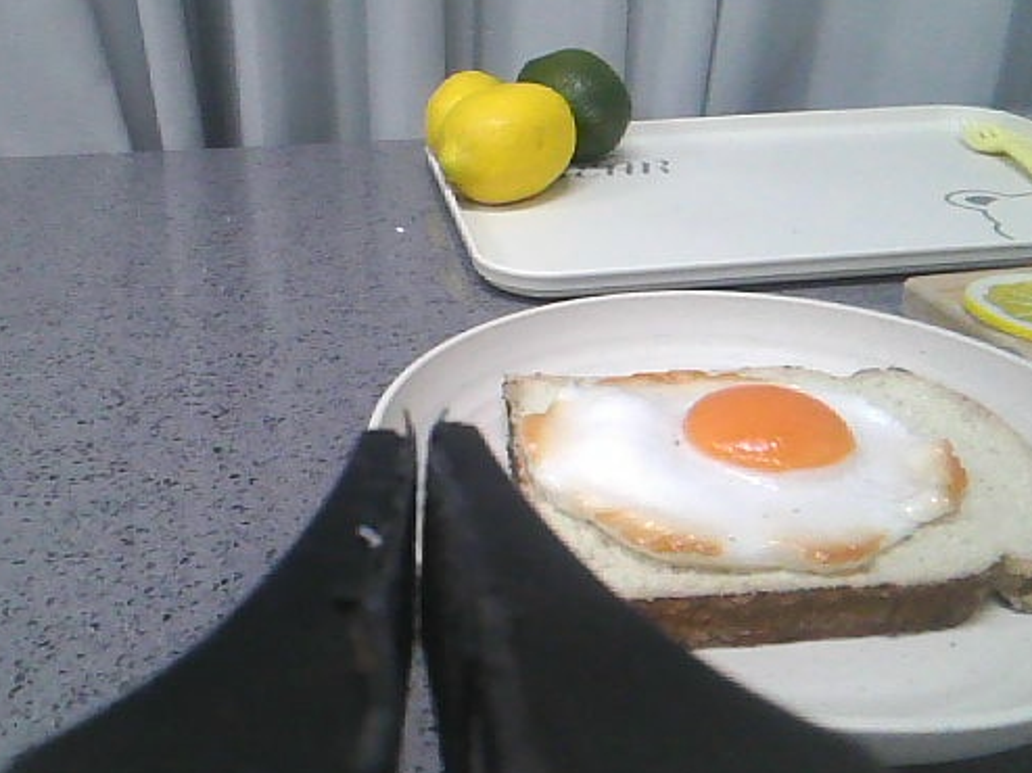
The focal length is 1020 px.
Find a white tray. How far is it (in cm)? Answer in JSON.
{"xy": [715, 201], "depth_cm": 53.9}
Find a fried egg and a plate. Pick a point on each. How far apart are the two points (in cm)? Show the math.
Fried egg: pixel (700, 469), depth ~ 25.5 cm
Plate: pixel (934, 696), depth ~ 21.1 cm
Offset across the image ~ 5.1 cm
Depth offset = 25.5 - 21.1 = 4.4 cm
Distance = sqrt(offset across the image**2 + depth offset**2) = sqrt(5.1**2 + 4.4**2) = 6.7 cm
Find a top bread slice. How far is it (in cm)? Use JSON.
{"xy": [1007, 546], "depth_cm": 23.4}
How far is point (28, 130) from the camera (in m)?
0.690
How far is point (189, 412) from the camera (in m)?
0.347
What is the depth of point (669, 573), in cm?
23.1
